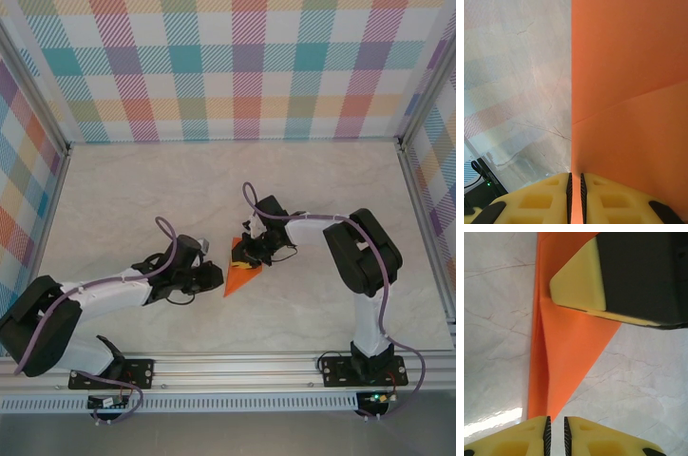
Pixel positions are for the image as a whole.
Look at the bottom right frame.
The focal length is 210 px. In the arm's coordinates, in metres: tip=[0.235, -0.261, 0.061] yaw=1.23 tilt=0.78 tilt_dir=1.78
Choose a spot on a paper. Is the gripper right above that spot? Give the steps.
Paper: pixel (564, 351)
Spot straight below the gripper: (508, 401)
Offset right in the picture ≈ 0.043 m
Offset up in the picture ≈ 0.027 m
Picture right, in the arm's axes = (cos(yaw), sin(yaw)) = (cos(1.23), sin(1.23)) = (0.334, 0.942)
Picture up, in the arm's axes = (-sin(yaw), cos(yaw)) = (-0.942, 0.334)
Move = offset right × picture right + offset up × picture up = 0.043 × (0.334, 0.942) + 0.027 × (-0.942, 0.334) = (-0.011, 0.050) m
Target = tip + move = (0.235, -0.261) + (-0.011, 0.050) = (0.224, -0.211) m
Length of the move = √((-0.011)² + 0.050²) = 0.051 m
Lined up (within 0.02 m)? 0.051 ≥ 0.02, so no
